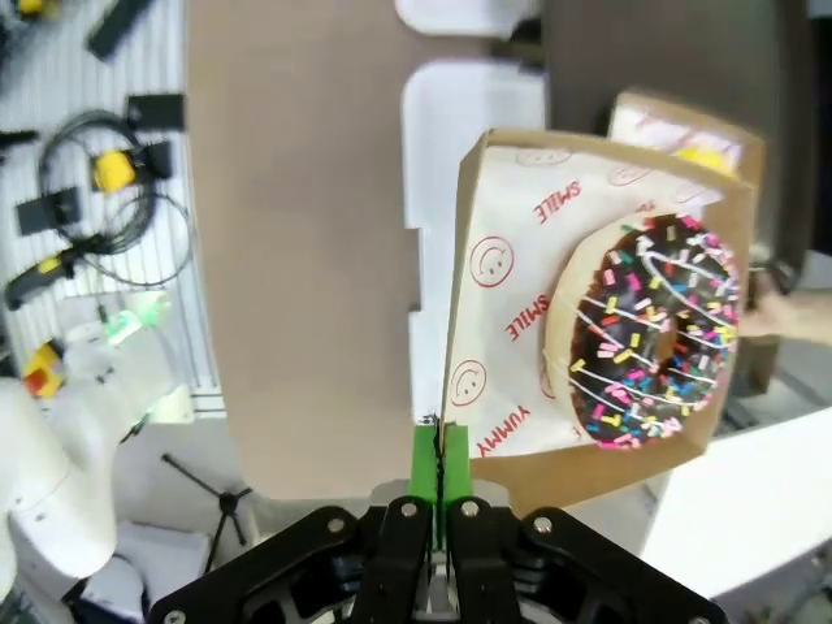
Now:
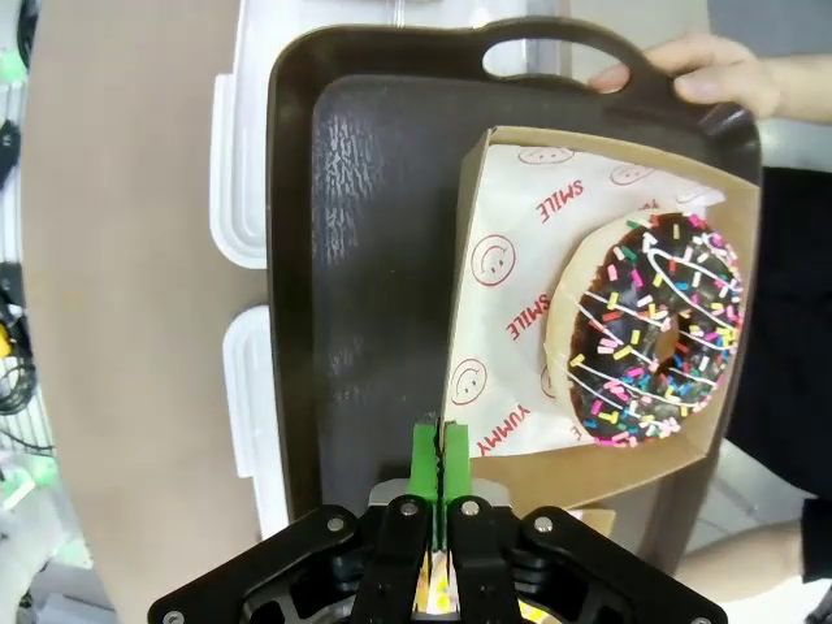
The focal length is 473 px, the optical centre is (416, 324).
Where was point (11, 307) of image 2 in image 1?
[134, 136]
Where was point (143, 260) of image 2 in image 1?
[317, 39]
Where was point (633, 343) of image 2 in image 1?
moved
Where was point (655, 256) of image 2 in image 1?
moved
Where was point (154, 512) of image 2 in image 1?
[300, 295]
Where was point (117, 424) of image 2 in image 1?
[274, 197]
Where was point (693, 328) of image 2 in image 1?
moved
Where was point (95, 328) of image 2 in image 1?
[261, 102]
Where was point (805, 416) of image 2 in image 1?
out of view
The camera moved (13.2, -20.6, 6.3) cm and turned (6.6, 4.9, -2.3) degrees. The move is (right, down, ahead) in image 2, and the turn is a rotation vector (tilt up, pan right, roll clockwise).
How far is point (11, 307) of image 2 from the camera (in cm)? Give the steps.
Same point in image 1: (134, 136)
Lens distortion: too large to triangulate
Depth: about 50.4 cm
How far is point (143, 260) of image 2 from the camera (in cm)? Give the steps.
Same point in image 1: (317, 39)
Lens distortion: too large to triangulate
Depth: about 41.2 cm
